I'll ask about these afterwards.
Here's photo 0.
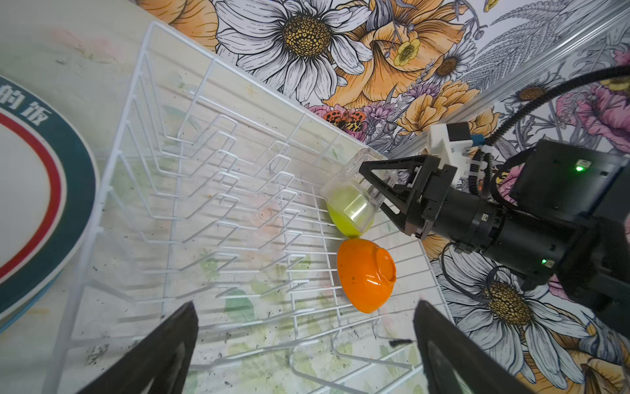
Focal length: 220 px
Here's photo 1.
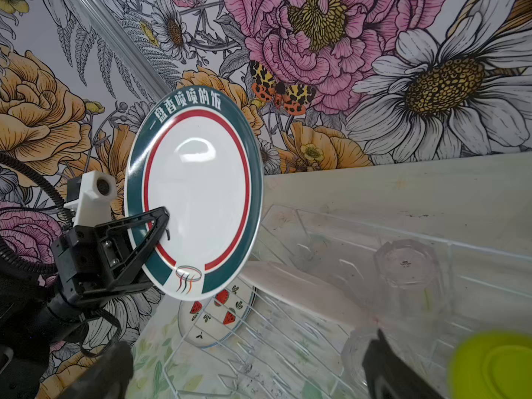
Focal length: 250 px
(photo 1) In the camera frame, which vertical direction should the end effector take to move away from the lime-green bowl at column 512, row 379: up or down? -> up
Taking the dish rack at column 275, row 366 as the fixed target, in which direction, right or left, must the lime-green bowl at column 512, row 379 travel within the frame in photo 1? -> left
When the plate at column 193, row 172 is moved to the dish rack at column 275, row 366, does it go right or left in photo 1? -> right
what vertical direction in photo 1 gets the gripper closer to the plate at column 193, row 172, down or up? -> up
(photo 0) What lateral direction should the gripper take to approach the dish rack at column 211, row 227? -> left
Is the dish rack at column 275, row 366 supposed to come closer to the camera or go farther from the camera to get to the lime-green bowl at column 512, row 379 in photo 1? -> closer
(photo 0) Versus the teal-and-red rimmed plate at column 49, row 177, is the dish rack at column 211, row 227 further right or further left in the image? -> right
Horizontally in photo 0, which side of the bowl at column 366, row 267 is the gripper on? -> left
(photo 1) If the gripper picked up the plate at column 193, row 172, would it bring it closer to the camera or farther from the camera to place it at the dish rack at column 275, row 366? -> farther
